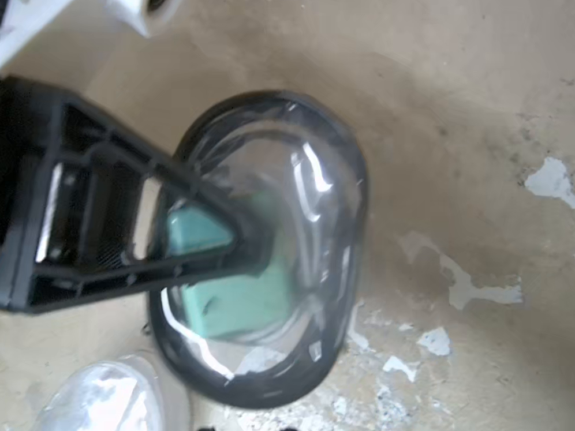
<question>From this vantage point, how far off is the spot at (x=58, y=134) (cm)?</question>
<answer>10.9 centimeters</answer>
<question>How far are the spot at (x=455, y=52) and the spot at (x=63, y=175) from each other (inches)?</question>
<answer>9.0 inches</answer>
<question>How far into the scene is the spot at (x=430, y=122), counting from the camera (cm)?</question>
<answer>24.2 centimeters</answer>
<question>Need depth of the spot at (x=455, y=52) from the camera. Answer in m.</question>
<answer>0.249 meters</answer>
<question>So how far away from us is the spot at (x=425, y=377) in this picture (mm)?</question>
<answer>210 millimeters</answer>
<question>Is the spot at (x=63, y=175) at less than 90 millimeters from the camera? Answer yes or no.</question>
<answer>No</answer>
